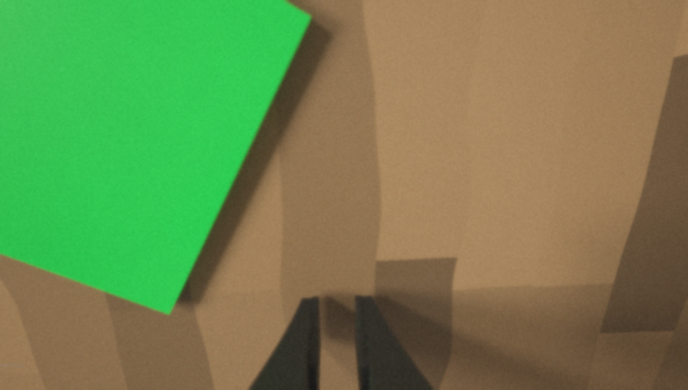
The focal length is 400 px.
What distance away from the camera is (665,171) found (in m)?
0.09

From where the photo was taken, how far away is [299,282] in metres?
0.10

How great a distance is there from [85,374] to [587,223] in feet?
0.43

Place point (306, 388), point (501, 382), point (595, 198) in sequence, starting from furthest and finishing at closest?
point (501, 382) → point (595, 198) → point (306, 388)

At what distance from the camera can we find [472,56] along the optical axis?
8.1cm

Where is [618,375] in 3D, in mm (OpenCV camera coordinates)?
(80, 53, 118)

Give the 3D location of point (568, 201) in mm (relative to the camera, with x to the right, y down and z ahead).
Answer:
(53, 1, 95)

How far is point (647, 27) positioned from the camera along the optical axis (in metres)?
0.08

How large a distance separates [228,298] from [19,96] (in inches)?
2.31

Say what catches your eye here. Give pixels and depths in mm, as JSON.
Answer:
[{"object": "tile", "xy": [130, 130], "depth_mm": 77}]

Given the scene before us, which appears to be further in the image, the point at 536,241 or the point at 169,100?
the point at 536,241

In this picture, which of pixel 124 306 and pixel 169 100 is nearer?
pixel 169 100

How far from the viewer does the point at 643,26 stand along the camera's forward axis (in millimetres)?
82

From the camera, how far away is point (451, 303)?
4.09 inches

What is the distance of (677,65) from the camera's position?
8.5 centimetres

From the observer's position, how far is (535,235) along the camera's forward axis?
9.8cm

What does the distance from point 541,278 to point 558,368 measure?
33 mm

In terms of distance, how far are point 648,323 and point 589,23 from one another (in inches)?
3.31
